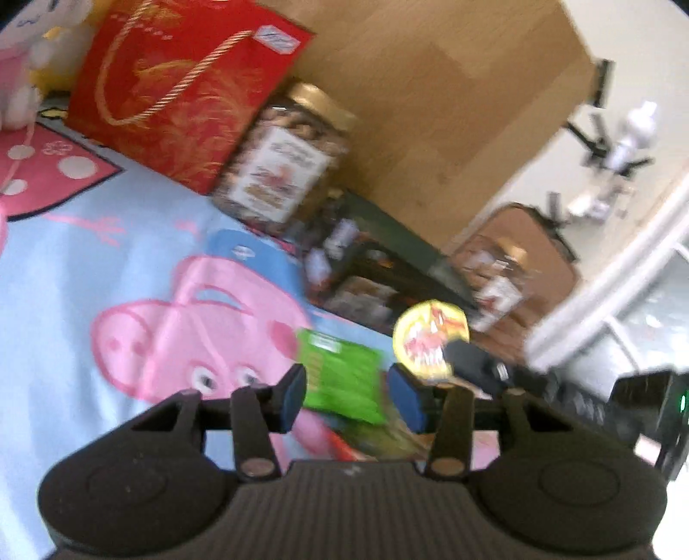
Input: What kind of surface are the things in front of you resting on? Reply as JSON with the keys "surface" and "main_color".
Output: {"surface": "cartoon-print fabric", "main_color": "light blue"}
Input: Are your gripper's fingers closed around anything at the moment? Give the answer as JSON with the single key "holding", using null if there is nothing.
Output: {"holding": null}
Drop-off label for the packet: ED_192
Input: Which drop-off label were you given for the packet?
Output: The drop-off label for the packet is ED_192.
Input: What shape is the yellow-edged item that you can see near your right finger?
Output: Roughly round
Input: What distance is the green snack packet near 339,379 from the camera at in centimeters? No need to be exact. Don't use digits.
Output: twenty-one centimetres
